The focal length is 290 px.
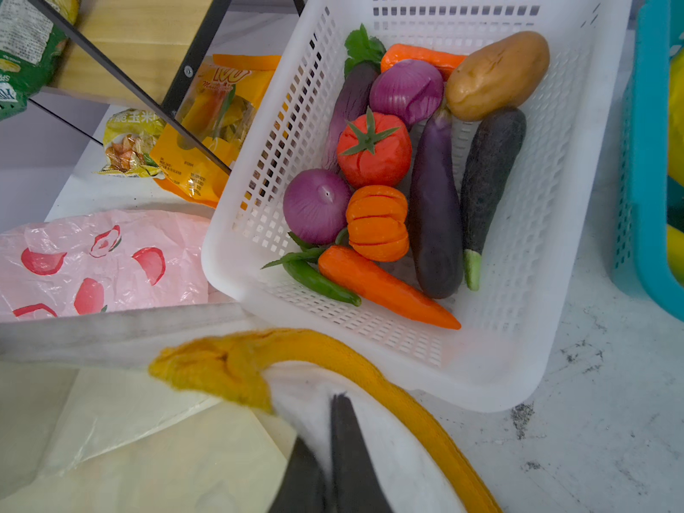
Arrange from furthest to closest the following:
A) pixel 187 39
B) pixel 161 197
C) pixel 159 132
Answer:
pixel 161 197 > pixel 159 132 > pixel 187 39

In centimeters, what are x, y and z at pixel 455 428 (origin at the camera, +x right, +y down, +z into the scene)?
(9.9, 14.2, 26.3)

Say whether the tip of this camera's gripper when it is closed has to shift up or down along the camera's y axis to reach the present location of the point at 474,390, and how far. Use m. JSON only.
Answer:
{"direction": "down", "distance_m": 0.026}

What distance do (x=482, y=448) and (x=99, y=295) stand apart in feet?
1.410

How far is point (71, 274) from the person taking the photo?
0.350 m

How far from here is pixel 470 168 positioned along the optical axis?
0.899 feet

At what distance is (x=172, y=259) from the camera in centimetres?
32.1

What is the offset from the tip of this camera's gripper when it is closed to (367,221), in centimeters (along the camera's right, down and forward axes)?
(2.8, -7.7, 15.6)

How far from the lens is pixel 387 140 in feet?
0.879

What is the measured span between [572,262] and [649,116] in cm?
9.9

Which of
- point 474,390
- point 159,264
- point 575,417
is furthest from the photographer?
point 159,264

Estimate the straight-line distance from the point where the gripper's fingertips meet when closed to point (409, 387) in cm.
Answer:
10.8

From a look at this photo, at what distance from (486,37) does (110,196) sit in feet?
1.884

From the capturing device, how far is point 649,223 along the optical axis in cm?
17.2

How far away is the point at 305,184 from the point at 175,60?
0.452 feet

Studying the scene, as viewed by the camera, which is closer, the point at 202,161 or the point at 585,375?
the point at 585,375

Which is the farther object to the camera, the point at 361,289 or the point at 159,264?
the point at 159,264

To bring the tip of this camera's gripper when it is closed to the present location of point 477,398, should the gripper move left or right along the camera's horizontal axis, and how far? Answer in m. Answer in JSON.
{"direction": "right", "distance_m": 0.085}

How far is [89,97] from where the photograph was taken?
0.809ft

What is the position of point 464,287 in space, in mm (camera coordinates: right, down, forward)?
(116, 27, 282)

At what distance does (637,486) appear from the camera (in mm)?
228

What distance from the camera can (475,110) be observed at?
28.4 centimetres

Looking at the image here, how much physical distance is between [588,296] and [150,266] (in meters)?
0.439

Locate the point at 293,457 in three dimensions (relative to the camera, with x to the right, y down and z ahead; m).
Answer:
(-0.012, 0.045, 0.069)

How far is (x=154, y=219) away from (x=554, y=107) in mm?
433

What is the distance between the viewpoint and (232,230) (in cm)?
26.2

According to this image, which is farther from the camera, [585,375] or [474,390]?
[585,375]
